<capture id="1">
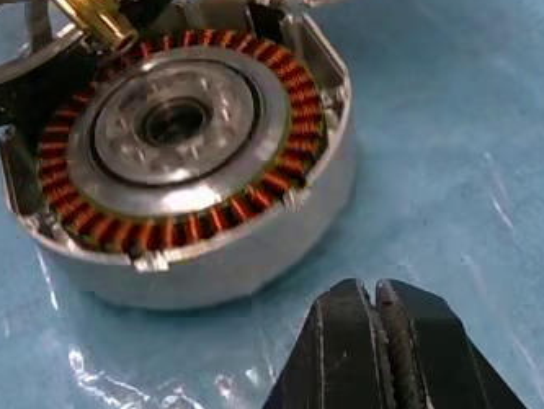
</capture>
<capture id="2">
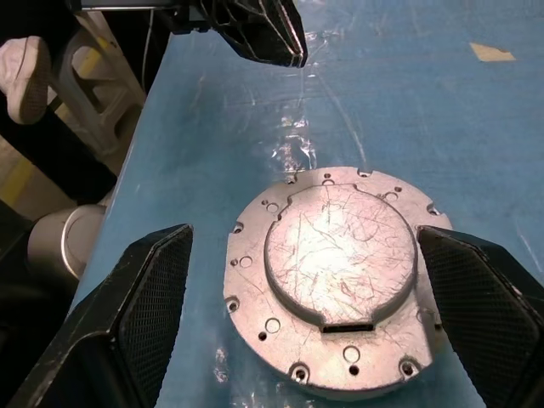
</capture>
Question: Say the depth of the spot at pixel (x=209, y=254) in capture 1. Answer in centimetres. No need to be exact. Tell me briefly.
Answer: The spot at pixel (x=209, y=254) in capture 1 sits about 15cm away.

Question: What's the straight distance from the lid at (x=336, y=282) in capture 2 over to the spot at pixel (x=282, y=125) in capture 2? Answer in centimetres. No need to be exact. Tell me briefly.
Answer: About 15cm apart.

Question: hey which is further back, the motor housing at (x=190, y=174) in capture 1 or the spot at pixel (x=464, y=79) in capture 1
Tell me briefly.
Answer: It would be the spot at pixel (x=464, y=79) in capture 1.

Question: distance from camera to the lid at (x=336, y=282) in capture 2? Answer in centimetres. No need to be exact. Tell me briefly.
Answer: Approximately 11cm.

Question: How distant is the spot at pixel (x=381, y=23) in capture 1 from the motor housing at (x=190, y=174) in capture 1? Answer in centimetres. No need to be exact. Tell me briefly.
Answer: About 10cm, straight-line.

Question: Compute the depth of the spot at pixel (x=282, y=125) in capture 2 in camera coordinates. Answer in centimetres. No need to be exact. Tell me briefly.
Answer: It's roughly 23cm from the lens.

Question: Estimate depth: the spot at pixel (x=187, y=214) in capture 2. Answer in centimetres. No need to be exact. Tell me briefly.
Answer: 20cm from the camera.

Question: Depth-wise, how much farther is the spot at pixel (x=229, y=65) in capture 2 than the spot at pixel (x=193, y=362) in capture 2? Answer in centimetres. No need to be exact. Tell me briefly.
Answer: Roughly 14cm.

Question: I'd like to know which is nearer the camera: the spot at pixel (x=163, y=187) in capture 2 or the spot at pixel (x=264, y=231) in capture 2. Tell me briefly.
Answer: That's the spot at pixel (x=264, y=231) in capture 2.

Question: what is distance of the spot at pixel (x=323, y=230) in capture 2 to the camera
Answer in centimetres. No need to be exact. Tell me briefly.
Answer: I'd say 12cm.

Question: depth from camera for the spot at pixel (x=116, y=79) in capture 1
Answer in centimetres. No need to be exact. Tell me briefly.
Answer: About 19cm from the camera.

